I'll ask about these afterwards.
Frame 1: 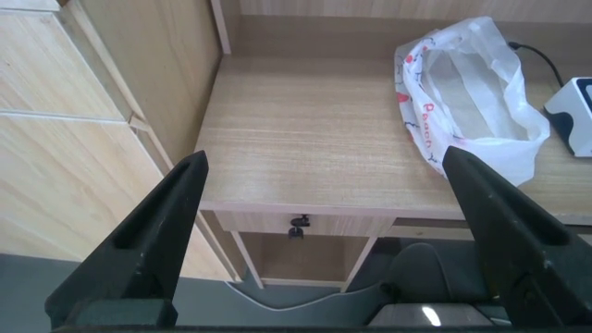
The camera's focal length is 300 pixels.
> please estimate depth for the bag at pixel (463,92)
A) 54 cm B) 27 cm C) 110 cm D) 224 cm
A
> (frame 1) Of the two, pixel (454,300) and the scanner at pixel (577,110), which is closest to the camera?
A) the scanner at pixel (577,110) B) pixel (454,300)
A
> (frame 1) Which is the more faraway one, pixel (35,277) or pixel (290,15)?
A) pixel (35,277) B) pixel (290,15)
A
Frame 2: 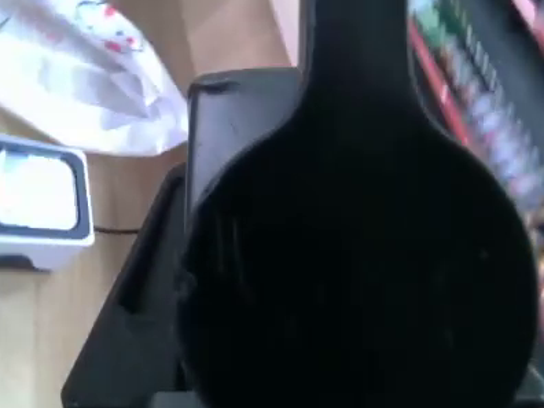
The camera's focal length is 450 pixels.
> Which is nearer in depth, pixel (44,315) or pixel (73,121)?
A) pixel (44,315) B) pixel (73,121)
A
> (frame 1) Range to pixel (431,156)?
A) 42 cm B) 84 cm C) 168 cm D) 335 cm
A
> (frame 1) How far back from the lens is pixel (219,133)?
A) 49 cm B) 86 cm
A
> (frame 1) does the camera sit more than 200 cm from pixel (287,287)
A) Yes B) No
B
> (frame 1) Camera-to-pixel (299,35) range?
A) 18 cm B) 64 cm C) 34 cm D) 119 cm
B
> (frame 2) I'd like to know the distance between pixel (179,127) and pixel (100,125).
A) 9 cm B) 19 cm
A
